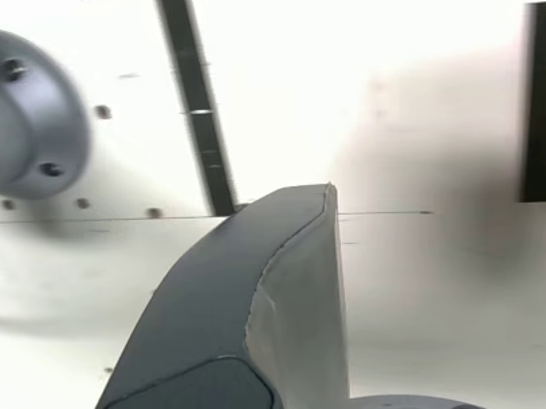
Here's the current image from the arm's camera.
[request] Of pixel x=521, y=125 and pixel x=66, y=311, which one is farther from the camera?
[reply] It's pixel x=66, y=311.
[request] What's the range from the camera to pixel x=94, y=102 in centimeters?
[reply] It's about 33.1 centimeters away.
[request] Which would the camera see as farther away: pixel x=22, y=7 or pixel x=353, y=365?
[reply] Pixel x=353, y=365 is the more distant one.
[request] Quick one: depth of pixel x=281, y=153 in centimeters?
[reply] Estimated at 31.4 centimeters.
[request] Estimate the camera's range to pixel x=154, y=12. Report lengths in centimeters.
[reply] About 29.7 centimeters from the camera.
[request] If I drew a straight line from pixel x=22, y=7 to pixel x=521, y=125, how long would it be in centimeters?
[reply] 28.4 centimeters or so.
